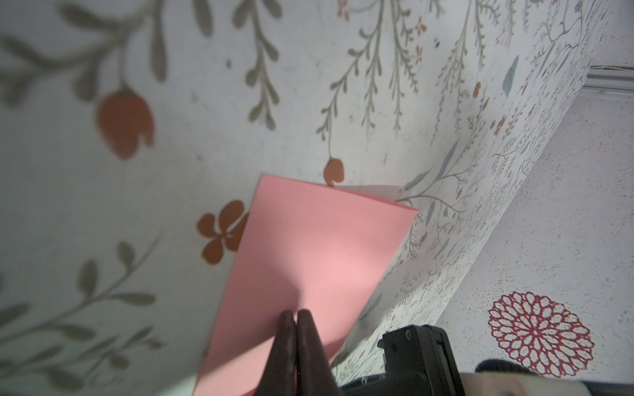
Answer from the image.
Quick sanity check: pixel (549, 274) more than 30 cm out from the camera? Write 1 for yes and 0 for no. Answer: 1
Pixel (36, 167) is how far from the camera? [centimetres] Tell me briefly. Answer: In camera coordinates, pixel (36, 167) has a depth of 3 cm.
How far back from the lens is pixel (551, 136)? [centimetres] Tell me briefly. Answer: Pixel (551, 136) appears at a camera distance of 49 cm.
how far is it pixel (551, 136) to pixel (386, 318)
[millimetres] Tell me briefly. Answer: The 3D distance between pixel (551, 136) and pixel (386, 318) comes to 590 mm.
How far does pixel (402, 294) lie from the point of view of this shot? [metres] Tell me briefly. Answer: The camera sees pixel (402, 294) at a depth of 0.22 m.
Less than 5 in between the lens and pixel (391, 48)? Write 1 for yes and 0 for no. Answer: 1
